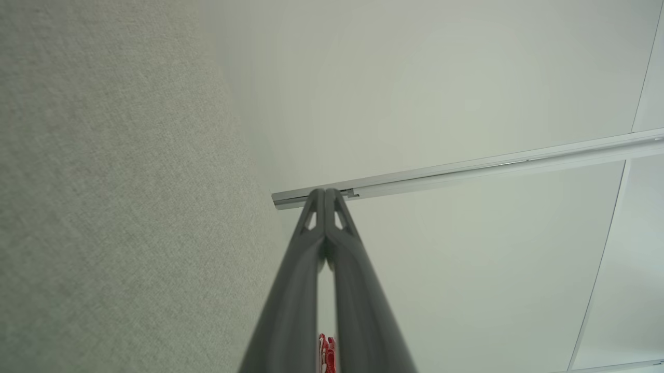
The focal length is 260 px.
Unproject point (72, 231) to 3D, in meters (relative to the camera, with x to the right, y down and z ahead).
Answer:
(-0.143, 0.030, 0.136)

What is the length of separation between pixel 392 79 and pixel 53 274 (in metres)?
0.65

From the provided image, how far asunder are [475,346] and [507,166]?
841mm

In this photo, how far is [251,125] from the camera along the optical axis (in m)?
0.70

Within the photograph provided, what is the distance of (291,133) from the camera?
0.70 metres

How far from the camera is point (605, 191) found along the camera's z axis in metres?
0.72

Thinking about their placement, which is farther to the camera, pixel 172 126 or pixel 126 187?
pixel 172 126

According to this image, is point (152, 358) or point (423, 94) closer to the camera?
point (152, 358)

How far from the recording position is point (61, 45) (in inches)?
5.77

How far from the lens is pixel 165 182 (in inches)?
8.18

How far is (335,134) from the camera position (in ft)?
2.28

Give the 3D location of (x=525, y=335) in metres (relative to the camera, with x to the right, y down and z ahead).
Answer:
(0.798, 0.652, 1.015)

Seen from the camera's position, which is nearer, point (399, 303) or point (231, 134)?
point (231, 134)

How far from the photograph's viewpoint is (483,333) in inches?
40.22

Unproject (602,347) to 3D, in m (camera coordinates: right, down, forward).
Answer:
(1.125, 0.708, 0.982)

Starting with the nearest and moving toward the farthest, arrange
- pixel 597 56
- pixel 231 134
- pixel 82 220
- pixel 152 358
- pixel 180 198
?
1. pixel 82 220
2. pixel 152 358
3. pixel 180 198
4. pixel 231 134
5. pixel 597 56

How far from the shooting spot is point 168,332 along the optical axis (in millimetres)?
185

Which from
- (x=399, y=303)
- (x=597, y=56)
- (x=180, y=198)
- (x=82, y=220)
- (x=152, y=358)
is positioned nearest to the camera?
(x=82, y=220)

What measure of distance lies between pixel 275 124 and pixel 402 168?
37.6 cm

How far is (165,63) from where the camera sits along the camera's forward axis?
0.776ft

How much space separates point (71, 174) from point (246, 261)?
0.669ft

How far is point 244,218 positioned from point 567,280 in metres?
1.14

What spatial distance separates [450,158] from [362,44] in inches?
14.98
